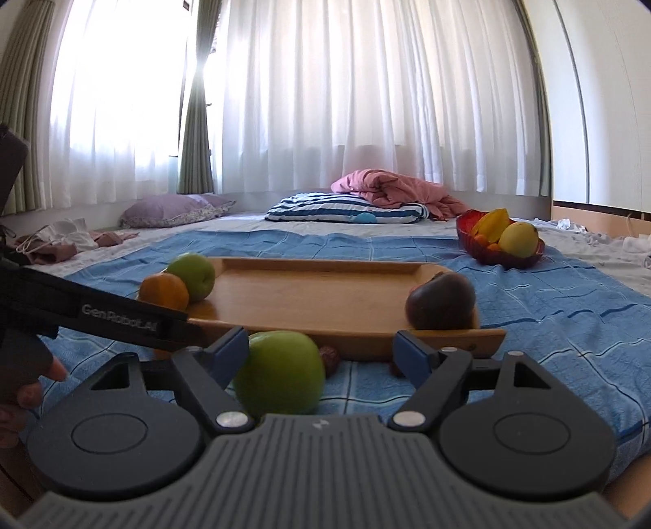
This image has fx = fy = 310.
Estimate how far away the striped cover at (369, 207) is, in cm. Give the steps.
Actual size ≈ 70.6 cm
Edge pixels: (273, 206), (427, 209)
Size in the image = √((427 - 273)² + (209 - 206)²) = 154 px
Distance = focal length × actual size / size in the image = 310 × 70.6 / 154 = 142.1 cm
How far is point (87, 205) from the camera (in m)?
1.055
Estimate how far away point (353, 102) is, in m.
1.676
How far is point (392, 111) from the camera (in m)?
1.676
